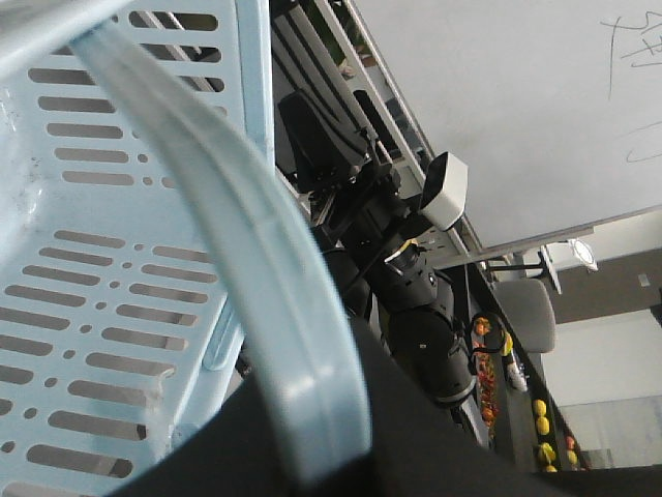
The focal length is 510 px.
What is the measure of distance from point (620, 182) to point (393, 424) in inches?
52.06

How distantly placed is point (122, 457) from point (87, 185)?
0.616ft

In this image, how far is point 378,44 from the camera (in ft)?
3.487

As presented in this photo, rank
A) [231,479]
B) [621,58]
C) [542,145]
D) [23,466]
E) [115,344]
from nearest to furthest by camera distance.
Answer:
[231,479]
[23,466]
[115,344]
[621,58]
[542,145]

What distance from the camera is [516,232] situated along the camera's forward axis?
135.4cm

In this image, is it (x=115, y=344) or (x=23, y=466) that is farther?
(x=115, y=344)

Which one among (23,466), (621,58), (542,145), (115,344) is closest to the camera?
(23,466)

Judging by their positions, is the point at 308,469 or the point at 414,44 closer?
the point at 308,469

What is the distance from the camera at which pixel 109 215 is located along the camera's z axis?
346mm

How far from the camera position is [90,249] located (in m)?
0.334

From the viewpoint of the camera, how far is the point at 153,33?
268mm

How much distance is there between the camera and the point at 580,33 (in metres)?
0.982

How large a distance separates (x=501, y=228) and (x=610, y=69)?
470 millimetres

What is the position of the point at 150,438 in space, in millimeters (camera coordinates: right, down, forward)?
(-74, 93, 226)

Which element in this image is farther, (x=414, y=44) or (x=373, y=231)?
(x=414, y=44)

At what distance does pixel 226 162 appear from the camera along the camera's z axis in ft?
0.260

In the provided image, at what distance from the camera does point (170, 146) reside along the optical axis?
0.081 m

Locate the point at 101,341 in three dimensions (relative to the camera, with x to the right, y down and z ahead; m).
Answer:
(-0.117, 0.062, 0.276)

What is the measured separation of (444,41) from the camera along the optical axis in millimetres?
1036

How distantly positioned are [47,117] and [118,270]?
0.340 feet

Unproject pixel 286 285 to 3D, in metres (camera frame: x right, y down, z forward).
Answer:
(-0.005, 0.008, 0.072)

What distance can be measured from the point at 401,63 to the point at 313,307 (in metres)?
1.084

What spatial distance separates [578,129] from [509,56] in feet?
0.787
